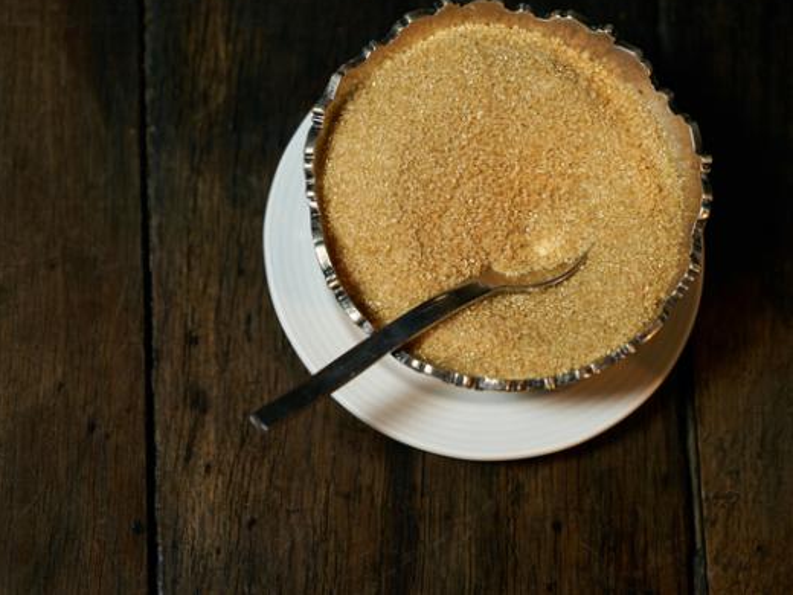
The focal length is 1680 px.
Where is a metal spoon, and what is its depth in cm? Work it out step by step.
Position in the image: (404, 334)
Edges: (249, 417), (587, 252)
Size in pixels = √((587 − 249)² + (417 − 252)²) = 376 px
True size ≈ 11.6 cm
Depth = focal length × true size ÷ size in pixels = 1680 × 11.6 ÷ 376 = 51.8 cm
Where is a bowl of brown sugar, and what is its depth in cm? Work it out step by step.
Position in the image: (505, 191)
Edges: (325, 93), (685, 289)
Size in pixels = √((685 − 325)² + (289 − 93)²) = 410 px
True size ≈ 12.9 cm
Depth = focal length × true size ÷ size in pixels = 1680 × 12.9 ÷ 410 = 52.9 cm
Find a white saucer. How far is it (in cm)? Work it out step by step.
Position in the image: (432, 397)
Edges: (267, 281), (612, 424)
Size in pixels = √((612 − 267)² + (424 − 281)²) = 373 px
True size ≈ 12.4 cm
Depth = focal length × true size ÷ size in pixels = 1680 × 12.4 ÷ 373 = 55.8 cm
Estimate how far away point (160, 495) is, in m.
0.58
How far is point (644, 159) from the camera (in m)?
0.54
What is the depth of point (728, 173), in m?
0.60
